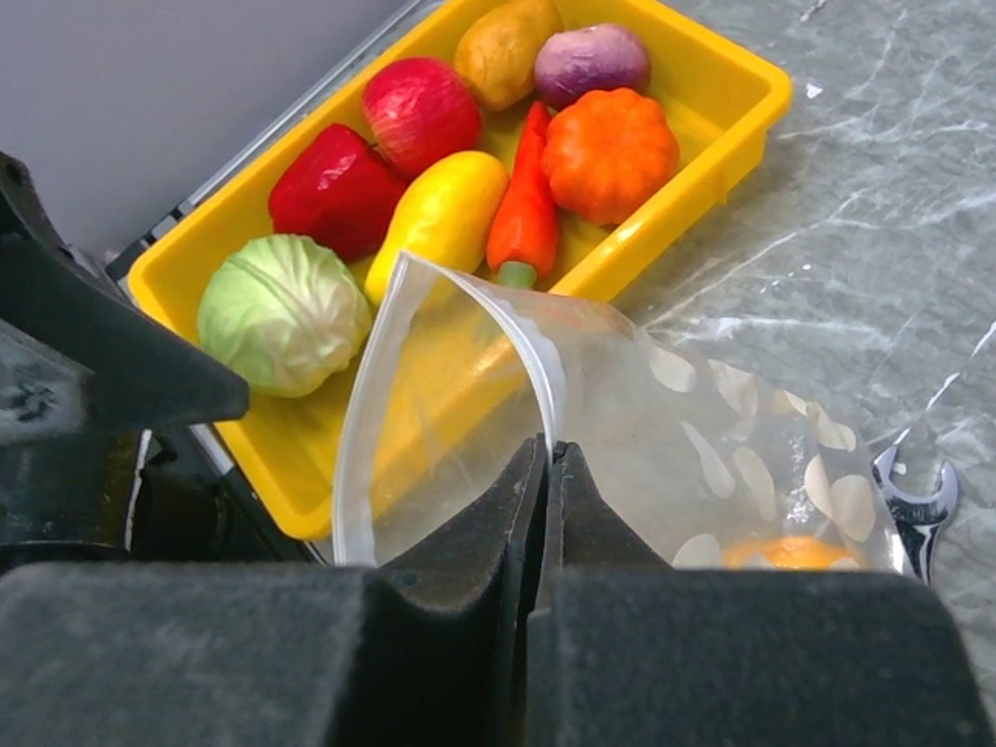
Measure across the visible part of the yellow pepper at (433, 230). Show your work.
Actual size ≈ 6.0 cm
Opposite edges: (395, 213), (483, 253)
Size in the image = sqrt((483 - 395)^2 + (253 - 213)^2) = 97 px
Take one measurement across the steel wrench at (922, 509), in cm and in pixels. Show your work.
Actual size ≈ 3.6 cm
Opposite edges: (895, 521), (961, 493)
Size in the image = sqrt((961 - 895)^2 + (521 - 493)^2) = 72 px
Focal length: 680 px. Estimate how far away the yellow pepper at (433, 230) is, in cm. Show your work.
Distance from the camera = focal length * actual size / size in the image = 680 * 6.0 / 97 = 42.1 cm
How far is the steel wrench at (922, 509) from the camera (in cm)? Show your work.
Distance from the camera = focal length * actual size / size in the image = 680 * 3.6 / 72 = 34.0 cm
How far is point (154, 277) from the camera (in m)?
0.445
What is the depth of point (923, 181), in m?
0.406
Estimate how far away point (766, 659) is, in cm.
3.1
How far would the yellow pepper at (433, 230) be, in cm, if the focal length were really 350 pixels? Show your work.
Distance from the camera = focal length * actual size / size in the image = 350 * 6.0 / 97 = 21.6 cm
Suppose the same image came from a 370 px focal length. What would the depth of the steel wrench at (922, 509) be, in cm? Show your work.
Distance from the camera = focal length * actual size / size in the image = 370 * 3.6 / 72 = 18.5 cm
